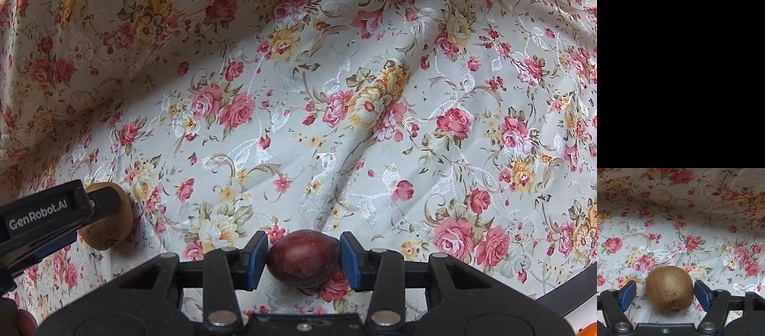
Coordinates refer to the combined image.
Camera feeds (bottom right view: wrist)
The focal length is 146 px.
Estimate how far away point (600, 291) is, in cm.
17.1
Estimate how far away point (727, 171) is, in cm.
14.4
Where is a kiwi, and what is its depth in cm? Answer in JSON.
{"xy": [670, 288], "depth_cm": 14.2}
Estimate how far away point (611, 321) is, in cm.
6.3
